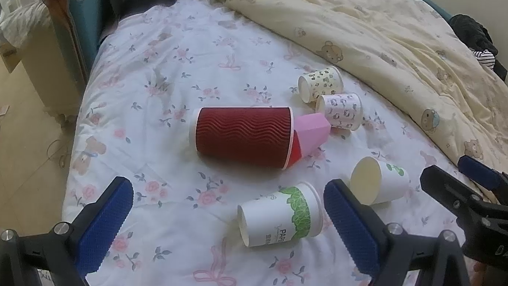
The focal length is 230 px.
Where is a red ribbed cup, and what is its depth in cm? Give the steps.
Position in the image: (254, 135)
Edge pixels: (190, 137), (292, 137)
Apparent size = 292 - 190 = 102 px
True size ≈ 12.8 cm
Depth = focal length · true size / apparent size = 230 · 12.8 / 102 = 28.9 cm
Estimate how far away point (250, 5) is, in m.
0.611
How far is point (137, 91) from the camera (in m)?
0.388
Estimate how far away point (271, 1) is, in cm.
57.7
